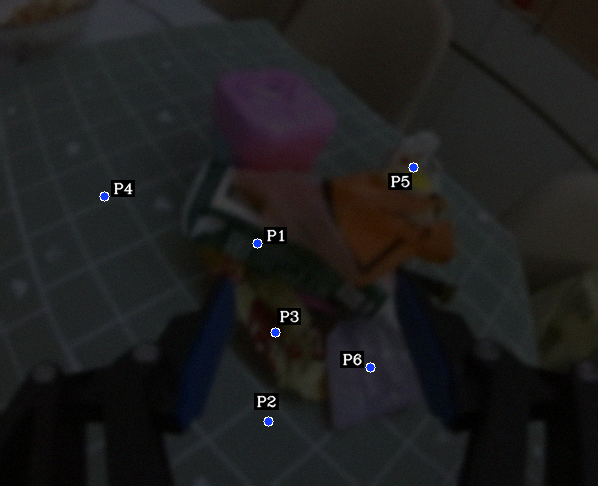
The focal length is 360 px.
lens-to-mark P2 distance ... 212 mm
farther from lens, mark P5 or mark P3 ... mark P5
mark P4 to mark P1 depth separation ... 38 mm
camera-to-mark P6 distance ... 254 mm
